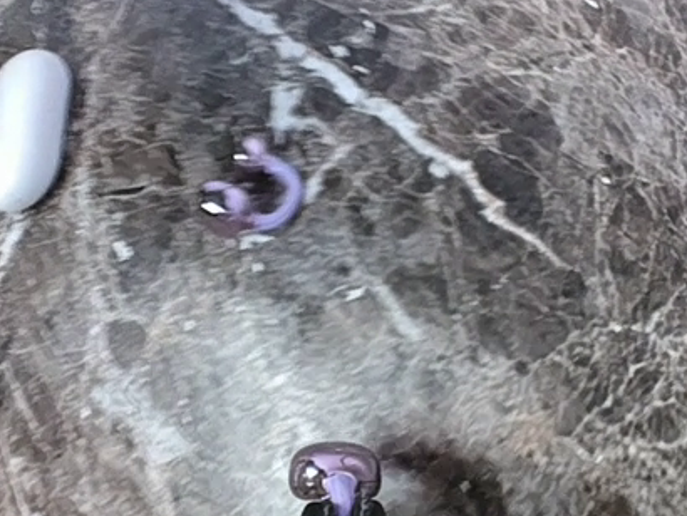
[request] Camera distance of the smooth white oval case near 22,129, in inches? A rough figure will do. Write numbers in words.
[reply] Seven inches.
[request] I need to know: is the spot at pixel 369,243 nearer the camera than the small rounded lilac earbud near 335,466 is?
[reply] No.
[request] how far away is the spot at pixel 347,89 from the camera in this shot
Measure in inches. A rough figure will do. Write numbers in words.
[reply] Six inches.
[request] Compute the depth of the spot at pixel 582,62 in camera coordinates. Measure in inches. A rough figure will do. Write numbers in words.
[reply] Five inches.
[request] Is the spot at pixel 39,91 nearer than 3 inches to the camera or not?
[reply] No.
[request] Under 7.2 inches from the camera, the spot at pixel 253,471?
[reply] Yes.
